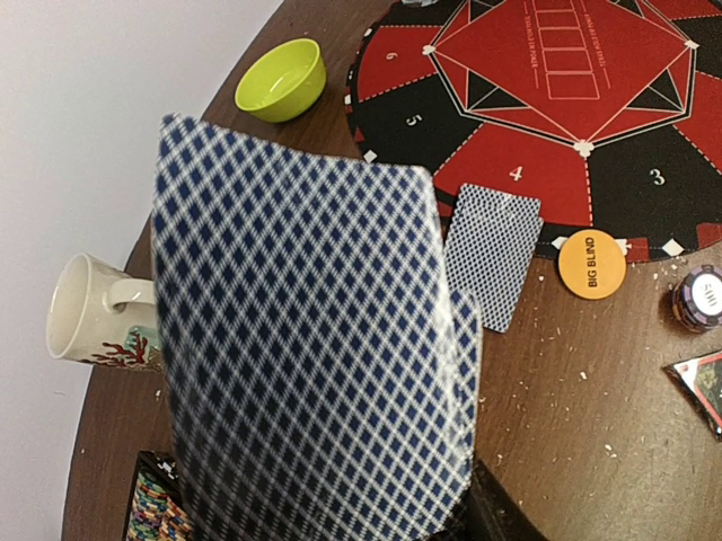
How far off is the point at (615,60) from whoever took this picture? That's 26.6 centimeters.
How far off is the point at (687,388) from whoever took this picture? That's 17.6 centimeters.
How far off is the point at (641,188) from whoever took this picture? That's 22.8 centimeters.
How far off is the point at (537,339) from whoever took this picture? That's 23.3 centimeters.
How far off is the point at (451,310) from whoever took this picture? That's 7.6 centimeters.
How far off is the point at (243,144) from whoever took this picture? That's 6.0 centimeters.
